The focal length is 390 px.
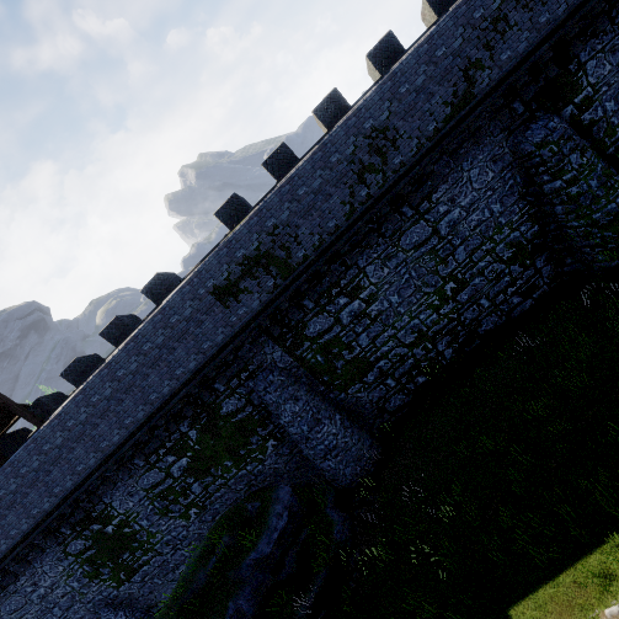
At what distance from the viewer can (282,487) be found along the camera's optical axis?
15.7 meters

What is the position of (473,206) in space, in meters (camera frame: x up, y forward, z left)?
(3.80, 14.19, -6.02)

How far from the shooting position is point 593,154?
12.8m

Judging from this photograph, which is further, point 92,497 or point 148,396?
point 92,497

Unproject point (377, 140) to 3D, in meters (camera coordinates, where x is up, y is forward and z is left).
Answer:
(5.53, 12.79, -2.24)

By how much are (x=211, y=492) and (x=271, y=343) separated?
7754 millimetres

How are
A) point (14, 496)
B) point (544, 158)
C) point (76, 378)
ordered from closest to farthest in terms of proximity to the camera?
1. point (544, 158)
2. point (14, 496)
3. point (76, 378)

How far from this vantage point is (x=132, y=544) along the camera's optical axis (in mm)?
18517

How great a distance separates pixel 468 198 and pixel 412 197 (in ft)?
6.96

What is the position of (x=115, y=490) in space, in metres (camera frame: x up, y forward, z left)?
(-7.80, 17.42, 8.36)

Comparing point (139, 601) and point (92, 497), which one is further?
point (139, 601)

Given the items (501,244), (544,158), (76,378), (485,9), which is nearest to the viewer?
(485,9)

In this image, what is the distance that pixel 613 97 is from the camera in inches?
520

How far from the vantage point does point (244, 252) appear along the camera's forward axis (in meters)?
13.8

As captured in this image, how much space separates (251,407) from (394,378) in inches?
240

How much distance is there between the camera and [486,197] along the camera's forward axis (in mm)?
14114

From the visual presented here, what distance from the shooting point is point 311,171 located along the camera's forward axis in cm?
1300

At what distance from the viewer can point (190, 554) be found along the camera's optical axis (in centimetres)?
1897

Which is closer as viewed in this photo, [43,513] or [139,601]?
[43,513]

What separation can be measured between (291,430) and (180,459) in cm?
518

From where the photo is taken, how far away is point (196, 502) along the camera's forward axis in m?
17.9

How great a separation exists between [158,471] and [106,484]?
7.10 feet

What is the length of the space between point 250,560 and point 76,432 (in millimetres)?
8281
